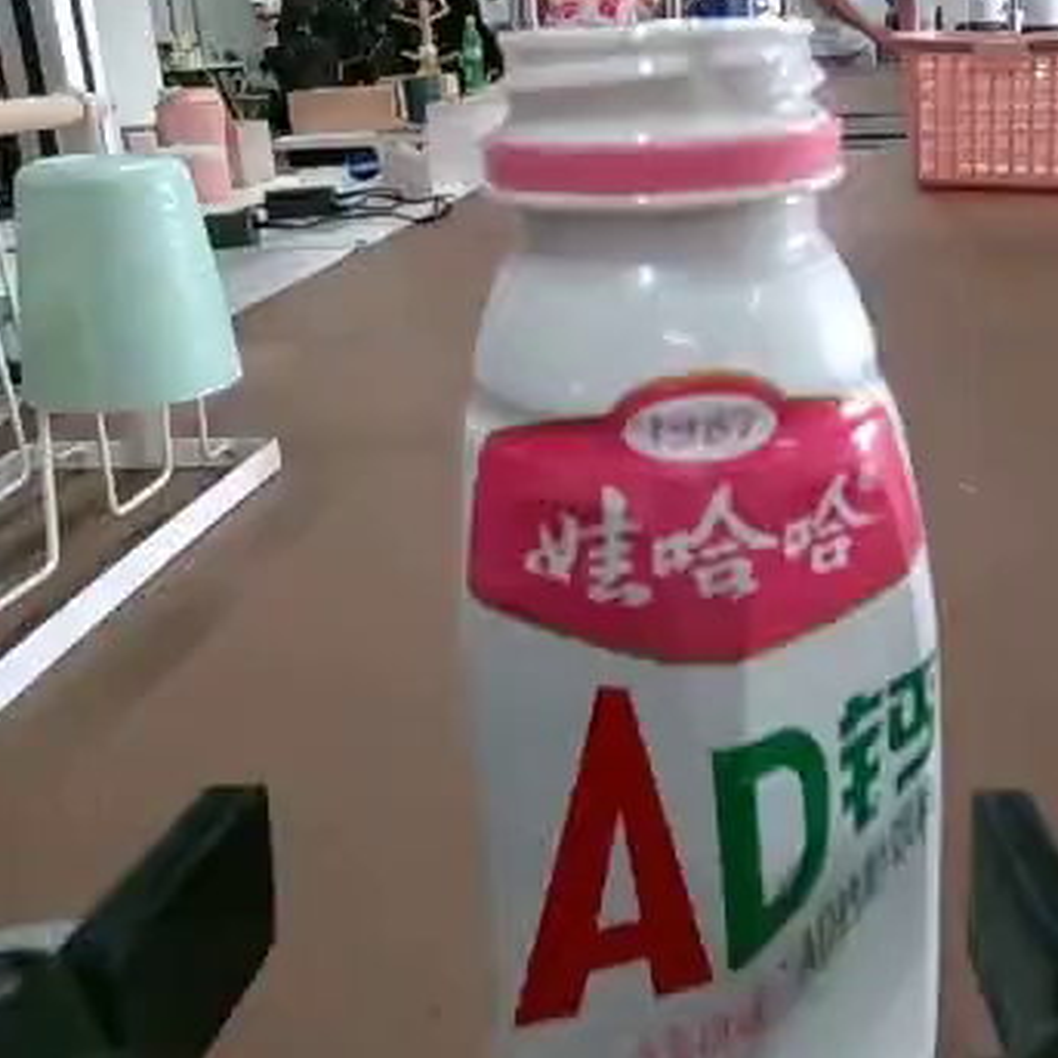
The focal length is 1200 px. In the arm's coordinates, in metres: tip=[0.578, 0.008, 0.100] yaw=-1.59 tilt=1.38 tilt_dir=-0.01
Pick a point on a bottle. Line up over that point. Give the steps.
Bottle: at (695, 587)
Where the gripper would land: (630, 806)
Offset right in the image ≈ 0.011 m
Offset up in the image ≈ -0.021 m, after correcting for the viewing angle (in raw pixels, the point is above the landing spot)
Image right, in the arm's axes = (cos(yaw), sin(yaw)) = (cos(-1.59), sin(-1.59)) = (-0.019, -1.000)
Image up, in the arm's axes = (-sin(yaw), cos(yaw)) = (1.000, -0.019)
Move = offset right · image right + offset up · image up = 0.011 · (-0.019, -1.000) + (-0.021) · (1.000, -0.019) = (-0.021, -0.011) m
New position = tip + move = (0.578, 0.008) + (-0.021, -0.011) = (0.557, -0.003) m
Length of the move = √((-0.021)² + (-0.011)²) = 0.024 m
Lined up already (within 0.02 m)? 0.024 ≥ 0.02, so no
